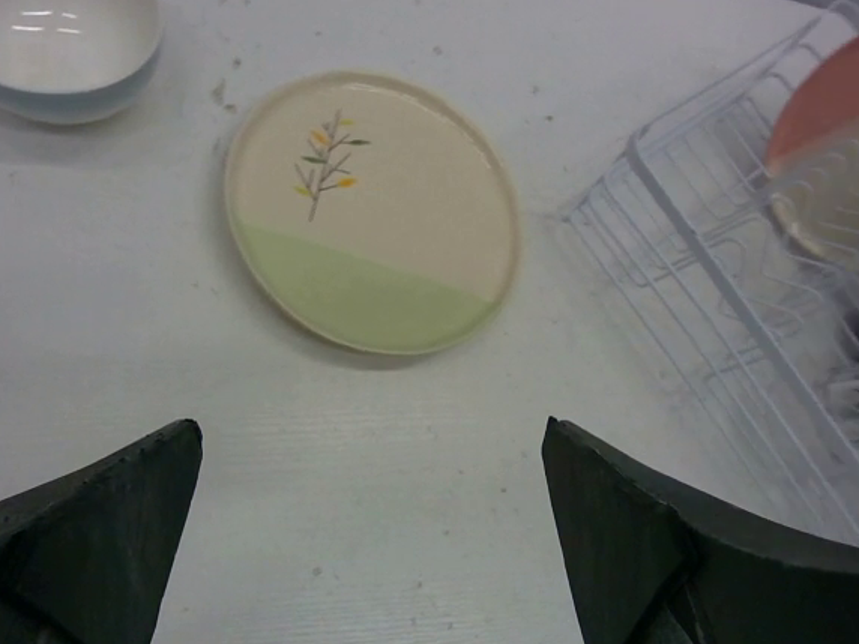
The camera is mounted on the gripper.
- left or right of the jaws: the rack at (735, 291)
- In this image, the rack at (735, 291) sits on the gripper's right.
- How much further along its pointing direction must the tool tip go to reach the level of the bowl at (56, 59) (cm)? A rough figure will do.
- The forward offset of the bowl at (56, 59) from the gripper's fingertips along the gripper's axis is 31 centimeters.
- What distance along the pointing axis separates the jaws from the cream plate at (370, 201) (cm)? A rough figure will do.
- Measured along the approach axis, the fingertips are short of the cream plate at (370, 201) by 27 centimeters.
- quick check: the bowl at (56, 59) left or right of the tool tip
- With the gripper as reference, the bowl at (56, 59) sits to the left.
